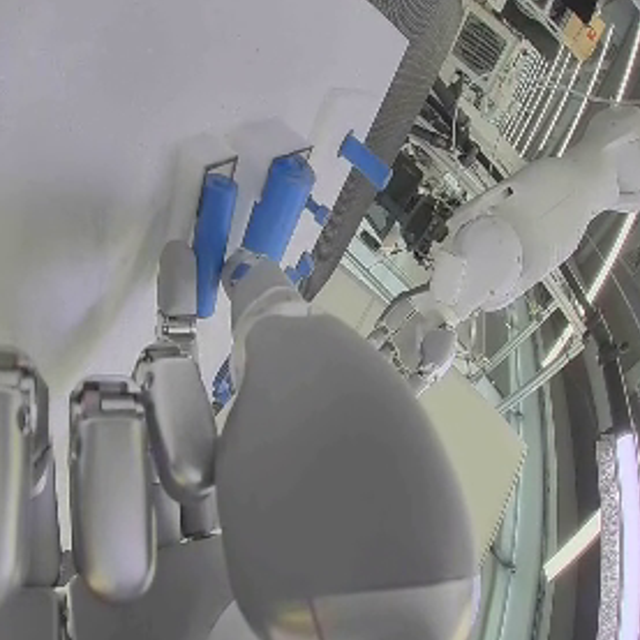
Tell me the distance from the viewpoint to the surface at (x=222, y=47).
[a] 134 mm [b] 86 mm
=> b
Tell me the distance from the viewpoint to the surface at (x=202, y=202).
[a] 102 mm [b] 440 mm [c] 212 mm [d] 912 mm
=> a
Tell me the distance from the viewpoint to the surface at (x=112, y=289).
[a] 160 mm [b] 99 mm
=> b
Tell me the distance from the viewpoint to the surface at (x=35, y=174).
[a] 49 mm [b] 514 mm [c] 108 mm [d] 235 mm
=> a
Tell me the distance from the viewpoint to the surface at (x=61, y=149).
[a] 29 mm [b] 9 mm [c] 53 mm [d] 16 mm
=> c
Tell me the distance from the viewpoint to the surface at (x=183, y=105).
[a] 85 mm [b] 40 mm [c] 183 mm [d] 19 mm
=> a
